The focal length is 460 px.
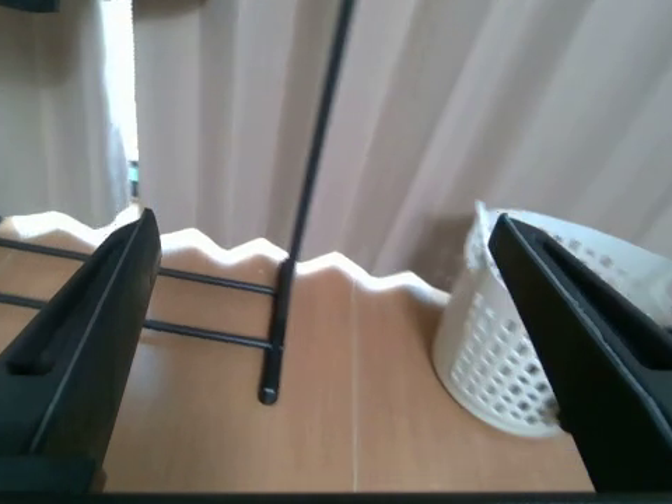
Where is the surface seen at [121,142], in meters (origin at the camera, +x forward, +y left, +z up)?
(0.980, 0.483, 0.248)

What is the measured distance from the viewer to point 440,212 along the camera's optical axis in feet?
3.625

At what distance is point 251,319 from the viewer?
1017 mm

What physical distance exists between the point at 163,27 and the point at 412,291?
0.847 m

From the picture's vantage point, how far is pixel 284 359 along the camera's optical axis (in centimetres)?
95.8

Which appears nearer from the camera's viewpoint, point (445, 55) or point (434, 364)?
point (445, 55)

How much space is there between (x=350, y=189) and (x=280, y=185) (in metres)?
0.168

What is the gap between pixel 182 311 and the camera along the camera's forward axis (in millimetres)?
985

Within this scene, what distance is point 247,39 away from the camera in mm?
825

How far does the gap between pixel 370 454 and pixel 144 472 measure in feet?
1.298

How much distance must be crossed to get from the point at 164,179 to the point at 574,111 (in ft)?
2.845

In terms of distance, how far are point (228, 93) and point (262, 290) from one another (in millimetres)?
452

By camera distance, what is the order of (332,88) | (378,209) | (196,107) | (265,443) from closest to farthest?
(332,88), (265,443), (196,107), (378,209)

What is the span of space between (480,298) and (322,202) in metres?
0.423

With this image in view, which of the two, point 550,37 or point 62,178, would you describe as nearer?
point 550,37

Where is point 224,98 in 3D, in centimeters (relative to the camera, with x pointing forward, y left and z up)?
(89.7, 22.4, 30.9)

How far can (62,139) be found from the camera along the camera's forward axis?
0.962 metres

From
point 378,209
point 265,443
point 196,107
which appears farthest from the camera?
point 378,209

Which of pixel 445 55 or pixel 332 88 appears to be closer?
pixel 332 88

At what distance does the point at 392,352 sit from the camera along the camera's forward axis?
1049 millimetres

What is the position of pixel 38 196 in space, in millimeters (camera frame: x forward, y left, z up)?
(1043, 728, 136)

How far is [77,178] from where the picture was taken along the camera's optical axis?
1011 mm

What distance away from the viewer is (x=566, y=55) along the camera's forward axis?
2.769 ft
